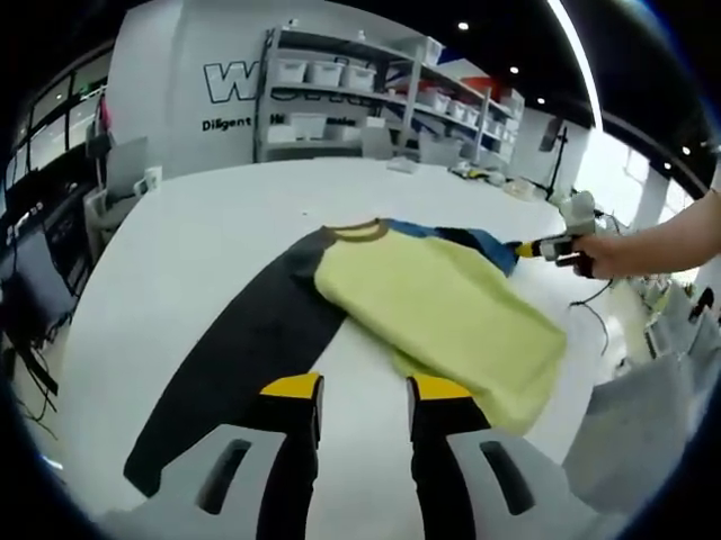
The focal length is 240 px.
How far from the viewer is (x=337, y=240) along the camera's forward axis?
40.3 cm

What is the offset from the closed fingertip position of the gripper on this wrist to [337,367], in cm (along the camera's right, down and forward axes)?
(-2.4, 4.4, 9.2)

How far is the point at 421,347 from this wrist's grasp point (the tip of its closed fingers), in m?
0.11

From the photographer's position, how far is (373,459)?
0.479 ft

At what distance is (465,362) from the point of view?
23.3 cm

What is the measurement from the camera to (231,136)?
1893 millimetres

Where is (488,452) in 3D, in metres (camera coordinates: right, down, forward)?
(0.042, 0.062, 0.055)

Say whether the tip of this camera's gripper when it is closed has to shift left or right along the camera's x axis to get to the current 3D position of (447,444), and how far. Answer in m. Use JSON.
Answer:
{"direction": "right", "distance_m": 0.029}

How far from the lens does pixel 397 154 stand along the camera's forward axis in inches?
94.12

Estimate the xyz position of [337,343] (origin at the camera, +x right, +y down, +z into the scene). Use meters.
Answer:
(-0.029, 0.077, 0.240)

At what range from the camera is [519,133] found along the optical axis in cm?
399.0

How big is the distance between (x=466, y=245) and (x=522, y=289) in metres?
0.14

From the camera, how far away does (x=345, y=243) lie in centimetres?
39.6

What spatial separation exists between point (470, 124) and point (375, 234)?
3.51 m

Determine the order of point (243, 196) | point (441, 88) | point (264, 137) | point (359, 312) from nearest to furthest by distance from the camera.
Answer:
point (359, 312) → point (243, 196) → point (264, 137) → point (441, 88)

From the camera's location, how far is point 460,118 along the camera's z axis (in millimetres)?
2659

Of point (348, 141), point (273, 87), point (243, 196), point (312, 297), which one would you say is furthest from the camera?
point (348, 141)

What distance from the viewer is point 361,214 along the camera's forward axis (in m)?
0.52

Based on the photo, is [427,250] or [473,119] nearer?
[427,250]

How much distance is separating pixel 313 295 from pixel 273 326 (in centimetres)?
6.6

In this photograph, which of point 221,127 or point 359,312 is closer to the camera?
point 359,312

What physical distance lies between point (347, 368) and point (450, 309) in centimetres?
16.0

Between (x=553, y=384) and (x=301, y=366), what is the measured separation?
0.30 m

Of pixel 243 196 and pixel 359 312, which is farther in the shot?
pixel 243 196

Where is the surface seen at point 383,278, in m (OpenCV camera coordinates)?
(0.026, 0.012, 0.331)

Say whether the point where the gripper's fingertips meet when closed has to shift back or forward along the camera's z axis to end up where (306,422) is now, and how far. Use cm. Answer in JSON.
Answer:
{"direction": "back", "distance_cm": 5.8}

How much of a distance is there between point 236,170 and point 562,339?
104.7cm
